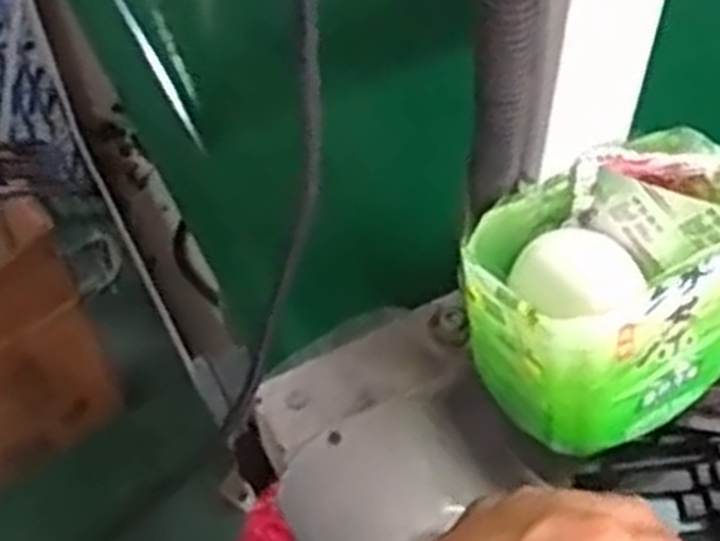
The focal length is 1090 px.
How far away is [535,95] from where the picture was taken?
395 mm

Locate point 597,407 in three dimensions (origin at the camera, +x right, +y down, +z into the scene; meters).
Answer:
(0.091, 0.053, 0.422)

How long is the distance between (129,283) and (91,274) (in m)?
0.06

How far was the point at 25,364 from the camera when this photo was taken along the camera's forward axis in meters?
1.17

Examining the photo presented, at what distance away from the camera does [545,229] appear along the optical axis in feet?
1.49

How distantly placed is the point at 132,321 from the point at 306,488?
1.03 m

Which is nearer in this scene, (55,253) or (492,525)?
(492,525)

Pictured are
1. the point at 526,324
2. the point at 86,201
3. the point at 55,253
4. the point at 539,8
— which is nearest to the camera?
the point at 539,8

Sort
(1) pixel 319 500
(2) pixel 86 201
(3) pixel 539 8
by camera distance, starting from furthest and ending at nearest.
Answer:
1. (2) pixel 86 201
2. (1) pixel 319 500
3. (3) pixel 539 8

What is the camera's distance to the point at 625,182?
424 mm

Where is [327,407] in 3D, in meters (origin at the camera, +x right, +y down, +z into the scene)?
(-0.016, 0.066, 0.519)

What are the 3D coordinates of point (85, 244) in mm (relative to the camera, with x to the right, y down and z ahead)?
(-403, -38, 1576)

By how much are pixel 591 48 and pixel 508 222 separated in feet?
0.28

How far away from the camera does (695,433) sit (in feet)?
1.63

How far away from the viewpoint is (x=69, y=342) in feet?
3.92

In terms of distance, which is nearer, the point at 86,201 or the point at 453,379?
the point at 453,379

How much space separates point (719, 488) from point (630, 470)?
0.124 ft

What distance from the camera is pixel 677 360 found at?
0.43 meters

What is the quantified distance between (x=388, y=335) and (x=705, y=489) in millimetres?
162

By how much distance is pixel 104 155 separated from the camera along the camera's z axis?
1.11 metres

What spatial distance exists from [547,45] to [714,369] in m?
0.16

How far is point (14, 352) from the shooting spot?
3.773 feet

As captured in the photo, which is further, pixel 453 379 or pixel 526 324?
pixel 453 379
